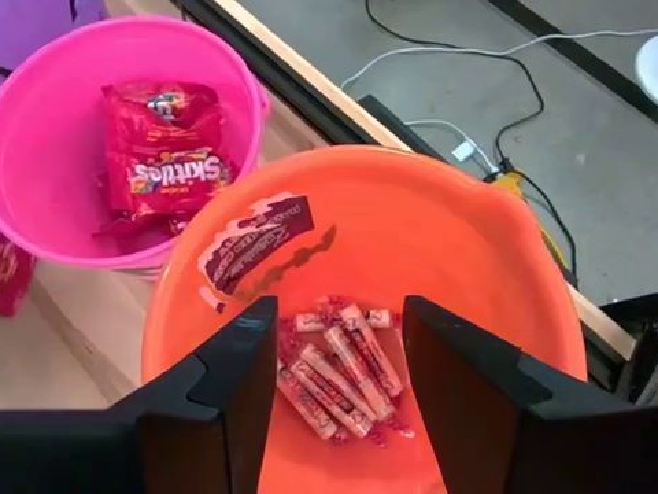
- the orange bucket at column 398, row 228 lateral side relative to the gripper: Right.
- fingertips to the pink bucket at column 39, row 155: 24 centimetres.
- remaining stroke from the gripper tips to the orange bucket at column 398, row 228: 12 centimetres.
